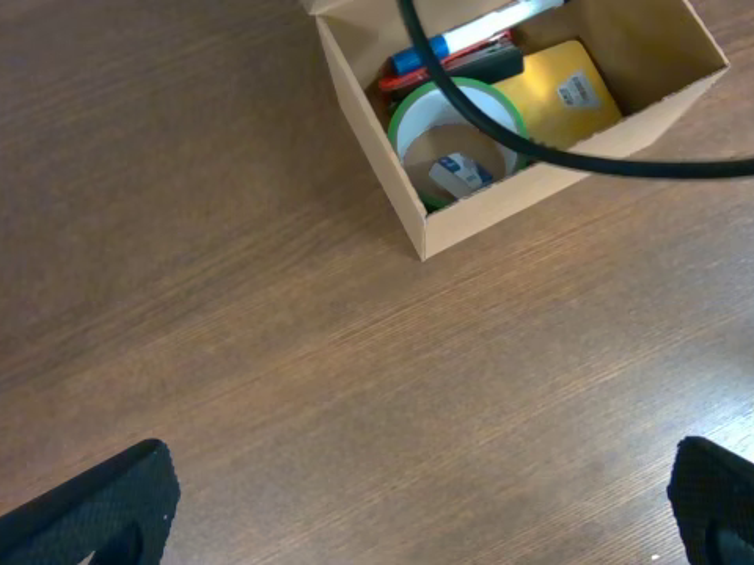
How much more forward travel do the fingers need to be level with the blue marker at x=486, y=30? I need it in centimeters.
around 32.3 centimeters
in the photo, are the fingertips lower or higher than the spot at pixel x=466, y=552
higher
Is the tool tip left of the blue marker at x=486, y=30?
yes
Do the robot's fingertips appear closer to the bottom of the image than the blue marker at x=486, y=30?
yes
